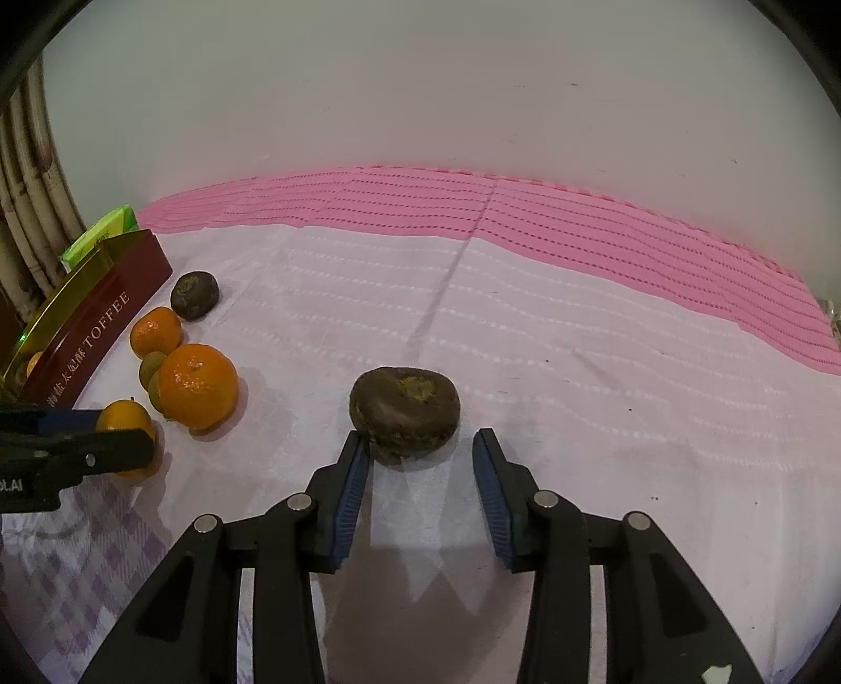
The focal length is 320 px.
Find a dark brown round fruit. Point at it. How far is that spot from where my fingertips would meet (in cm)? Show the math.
Where the fingertips would meet: at (421, 446), depth ≈ 12.9 cm
Dark brown round fruit: at (407, 412), depth ≈ 10.7 cm
Forward = object depth − fingertip depth = 10.7 − 12.9 = -2.2 cm
Right of the fingertips ≈ -0.5 cm
Down from the fingertips ≈ -1.8 cm
Total distance = √(forward² + right² + down²) = √((-2.2)² + (-0.5)² + (-1.8)²) = 2.9 cm
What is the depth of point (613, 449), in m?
0.12
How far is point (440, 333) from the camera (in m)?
0.16
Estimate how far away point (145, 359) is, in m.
0.14
